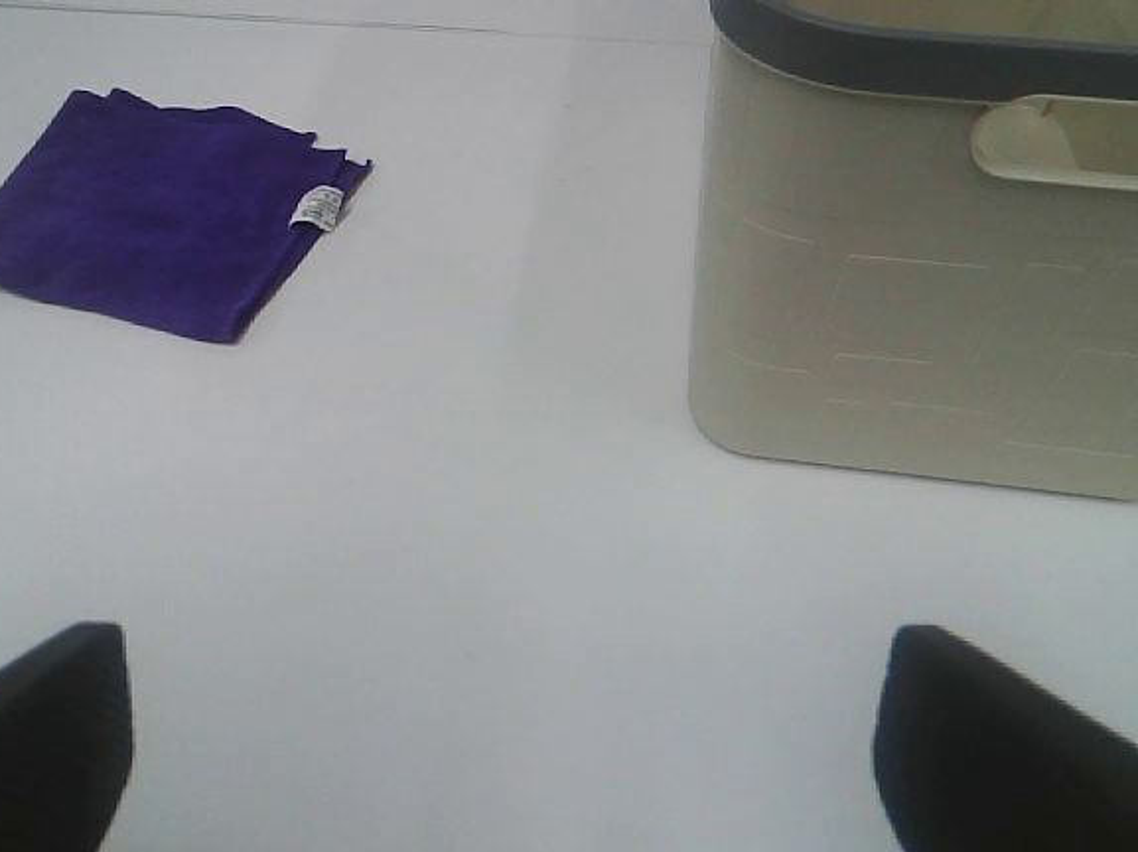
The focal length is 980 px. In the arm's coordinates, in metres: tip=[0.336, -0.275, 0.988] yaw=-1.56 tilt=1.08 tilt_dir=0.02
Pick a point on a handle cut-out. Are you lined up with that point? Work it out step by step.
Handle cut-out: at (1060, 144)
Where the gripper would land, going straight down: below the picture
Error right in the picture ≈ 0.176 m
Error up in the picture ≈ 0.217 m
Picture right, in the arm's axes = (cos(yaw), sin(yaw)) = (cos(-1.56), sin(-1.56)) = (0.011, -1.000)
Picture up, in the arm's axes = (-sin(yaw), cos(yaw)) = (1.000, 0.011)
Move = error right × picture right + error up × picture up = 0.176 × (0.011, -1.000) + 0.217 × (1.000, 0.011) = (0.219, -0.174) m
Goal = tip + move = (0.336, -0.275) + (0.219, -0.174) = (0.555, -0.449) m
Distance to move = √(0.219² + (-0.174)²) = 0.280 m
Lined up (within 0.02 m)? 0.280 ≥ 0.02, so no
